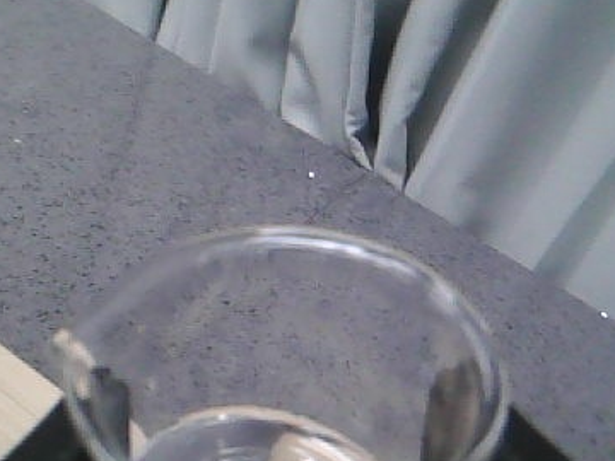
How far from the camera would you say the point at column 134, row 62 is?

61.4 cm

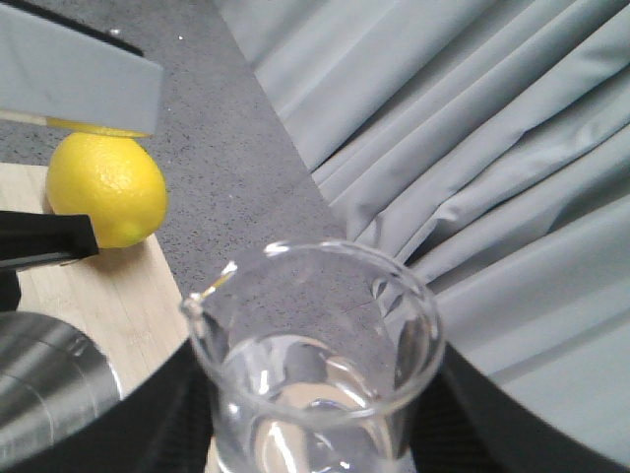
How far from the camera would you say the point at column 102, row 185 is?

27.5 cm

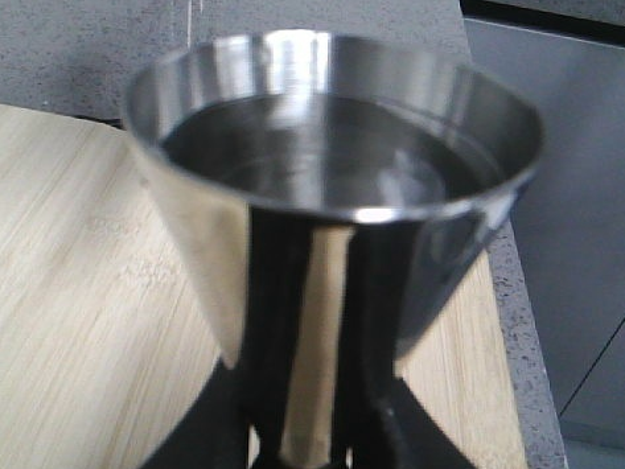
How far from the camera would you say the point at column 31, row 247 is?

23.1 cm

